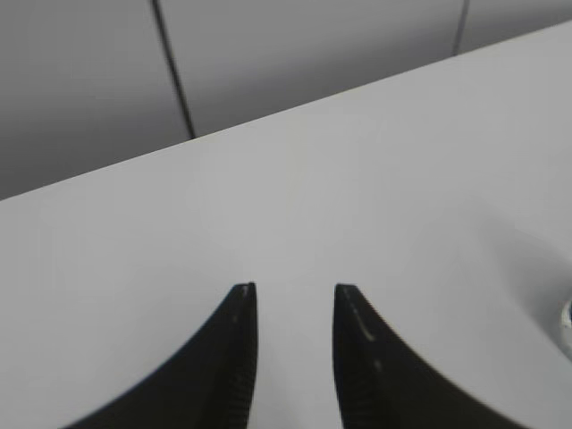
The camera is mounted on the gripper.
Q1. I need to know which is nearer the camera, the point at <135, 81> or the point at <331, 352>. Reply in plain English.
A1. Of the point at <135, 81> and the point at <331, 352>, the shallower in depth is the point at <331, 352>.

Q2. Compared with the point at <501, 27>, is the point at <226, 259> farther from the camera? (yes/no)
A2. no

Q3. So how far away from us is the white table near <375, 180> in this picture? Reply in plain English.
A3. The white table near <375, 180> sits 416 mm from the camera.

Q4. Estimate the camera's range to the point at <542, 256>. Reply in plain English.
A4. Looking through the camera, the point at <542, 256> is about 342 mm away.

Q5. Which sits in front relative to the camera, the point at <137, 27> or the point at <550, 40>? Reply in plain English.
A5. Looking at the point at <137, 27> and the point at <550, 40>, the camera sits closer to the point at <137, 27>.

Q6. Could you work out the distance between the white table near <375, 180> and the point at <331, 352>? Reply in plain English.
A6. The real-world distance between the white table near <375, 180> and the point at <331, 352> is approximately 174 mm.

